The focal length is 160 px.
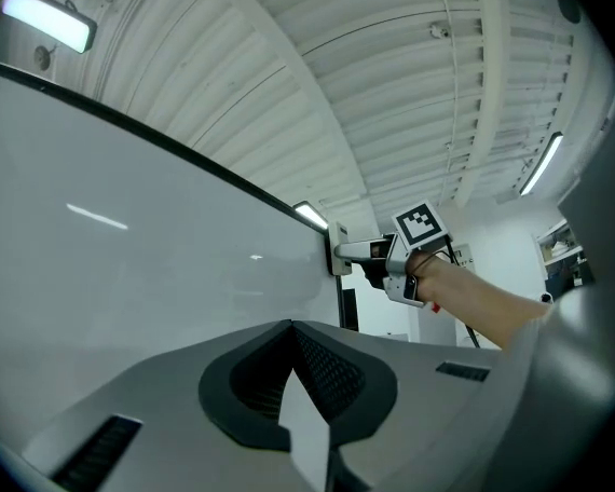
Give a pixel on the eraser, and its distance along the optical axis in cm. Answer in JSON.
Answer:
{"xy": [342, 241], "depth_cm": 33.7}

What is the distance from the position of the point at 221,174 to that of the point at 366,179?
2.074m

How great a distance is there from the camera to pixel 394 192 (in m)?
2.174

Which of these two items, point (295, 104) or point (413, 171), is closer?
point (295, 104)

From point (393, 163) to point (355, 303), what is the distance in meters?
1.667

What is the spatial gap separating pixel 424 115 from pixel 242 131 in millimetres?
1696

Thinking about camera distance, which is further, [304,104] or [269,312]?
[304,104]

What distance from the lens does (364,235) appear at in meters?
3.285

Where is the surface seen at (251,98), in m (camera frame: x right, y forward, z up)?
(-0.413, 0.926, 1.137)

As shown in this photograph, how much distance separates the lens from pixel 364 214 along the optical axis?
270.4cm

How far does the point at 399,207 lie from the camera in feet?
8.374

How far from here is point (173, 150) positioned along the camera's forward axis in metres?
0.133

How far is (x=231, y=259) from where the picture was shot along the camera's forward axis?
180mm

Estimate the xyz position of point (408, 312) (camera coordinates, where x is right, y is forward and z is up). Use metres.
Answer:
(1.511, 2.184, -1.006)

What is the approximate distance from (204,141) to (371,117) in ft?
5.184

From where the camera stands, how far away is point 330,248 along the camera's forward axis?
1.148ft

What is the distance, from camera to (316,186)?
6.563 feet

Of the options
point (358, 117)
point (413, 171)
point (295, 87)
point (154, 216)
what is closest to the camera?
point (154, 216)
